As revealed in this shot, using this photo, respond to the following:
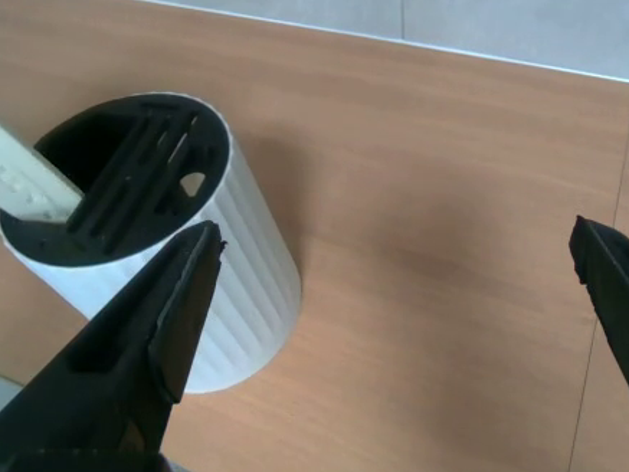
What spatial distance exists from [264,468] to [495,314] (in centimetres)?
21.8

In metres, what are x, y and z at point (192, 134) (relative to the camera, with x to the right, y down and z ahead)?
(-0.079, -0.067, 0.320)

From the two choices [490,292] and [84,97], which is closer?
[490,292]

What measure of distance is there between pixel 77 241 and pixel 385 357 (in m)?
0.234

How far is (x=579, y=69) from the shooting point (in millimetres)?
531

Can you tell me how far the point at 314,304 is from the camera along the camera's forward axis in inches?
16.46

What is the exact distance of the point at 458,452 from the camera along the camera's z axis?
0.323 metres

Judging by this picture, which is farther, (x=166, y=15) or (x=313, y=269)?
(x=166, y=15)

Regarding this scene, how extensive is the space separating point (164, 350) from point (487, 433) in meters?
0.305

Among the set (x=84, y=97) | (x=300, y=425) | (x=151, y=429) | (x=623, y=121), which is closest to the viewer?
(x=151, y=429)

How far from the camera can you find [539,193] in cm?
45.4

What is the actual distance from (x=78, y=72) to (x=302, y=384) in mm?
617

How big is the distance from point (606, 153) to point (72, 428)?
1.775 ft

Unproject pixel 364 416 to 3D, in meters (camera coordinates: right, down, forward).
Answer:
(0.038, 0.136, 0.350)

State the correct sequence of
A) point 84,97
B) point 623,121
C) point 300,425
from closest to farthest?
point 300,425
point 623,121
point 84,97

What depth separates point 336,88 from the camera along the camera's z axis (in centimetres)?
60.6

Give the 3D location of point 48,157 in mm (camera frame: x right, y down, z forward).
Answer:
(-171, -51, 323)

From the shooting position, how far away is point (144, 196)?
0.970 feet

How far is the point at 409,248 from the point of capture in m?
0.439

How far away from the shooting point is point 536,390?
13.30 inches

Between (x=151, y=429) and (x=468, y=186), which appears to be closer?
(x=151, y=429)

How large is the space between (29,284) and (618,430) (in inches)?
20.97

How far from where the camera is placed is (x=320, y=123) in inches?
22.39
